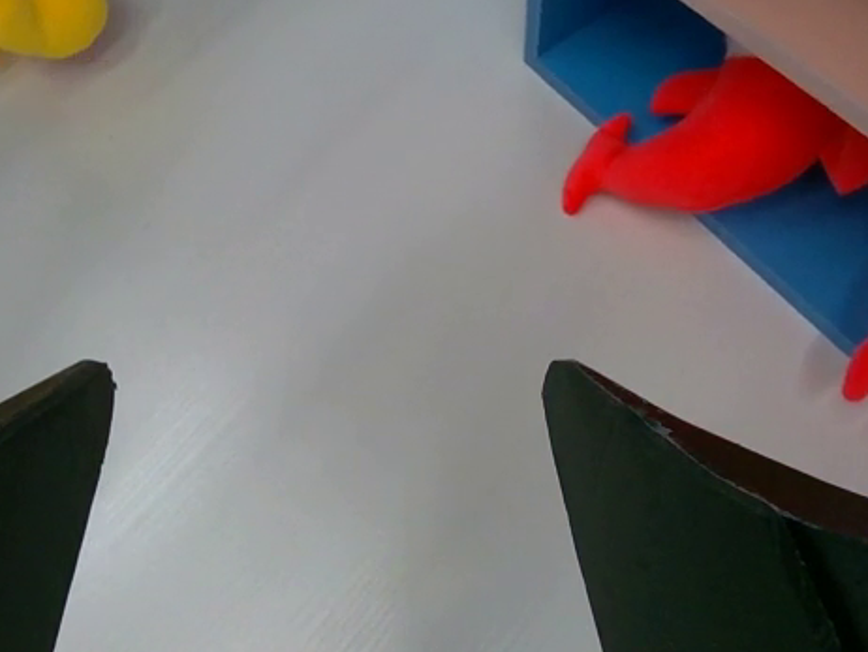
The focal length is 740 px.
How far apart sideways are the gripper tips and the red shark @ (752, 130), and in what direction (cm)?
21.0cm to the right
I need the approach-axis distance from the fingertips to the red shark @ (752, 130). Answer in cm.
21.2cm
